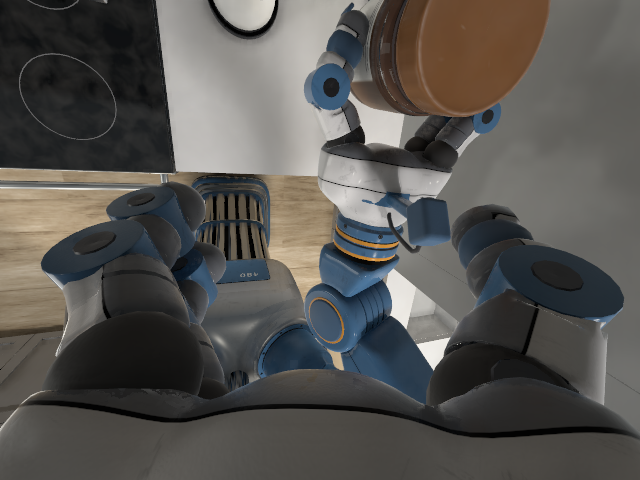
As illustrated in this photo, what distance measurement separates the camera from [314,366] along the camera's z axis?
53.8 cm

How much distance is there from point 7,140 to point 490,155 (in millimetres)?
1035

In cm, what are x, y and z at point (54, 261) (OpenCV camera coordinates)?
(-6.5, 0.5, 6.4)

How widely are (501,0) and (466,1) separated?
1.8 cm

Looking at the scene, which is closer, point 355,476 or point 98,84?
point 355,476

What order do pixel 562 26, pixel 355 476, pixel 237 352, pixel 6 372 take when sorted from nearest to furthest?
pixel 355 476 < pixel 562 26 < pixel 237 352 < pixel 6 372

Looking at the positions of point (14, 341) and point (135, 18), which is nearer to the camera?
point (135, 18)

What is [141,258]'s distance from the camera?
0.066 metres

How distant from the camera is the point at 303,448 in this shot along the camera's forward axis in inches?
1.10

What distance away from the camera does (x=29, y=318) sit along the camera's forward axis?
63.82 inches

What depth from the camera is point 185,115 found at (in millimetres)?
737

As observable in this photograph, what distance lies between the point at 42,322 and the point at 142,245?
239.2cm

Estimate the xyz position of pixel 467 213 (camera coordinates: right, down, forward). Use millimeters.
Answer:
(58, -10, 102)

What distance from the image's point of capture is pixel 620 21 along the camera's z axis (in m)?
0.200

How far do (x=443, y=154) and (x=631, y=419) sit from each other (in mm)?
256

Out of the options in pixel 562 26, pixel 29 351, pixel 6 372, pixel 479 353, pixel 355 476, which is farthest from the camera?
pixel 29 351

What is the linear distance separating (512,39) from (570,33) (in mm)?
180

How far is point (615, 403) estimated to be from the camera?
0.697 ft

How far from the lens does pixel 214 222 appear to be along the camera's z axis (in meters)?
1.125

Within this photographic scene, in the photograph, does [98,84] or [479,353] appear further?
[98,84]

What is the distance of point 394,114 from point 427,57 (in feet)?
2.953

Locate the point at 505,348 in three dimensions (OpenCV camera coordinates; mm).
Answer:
(40, 23, 56)

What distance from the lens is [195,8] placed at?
663 millimetres
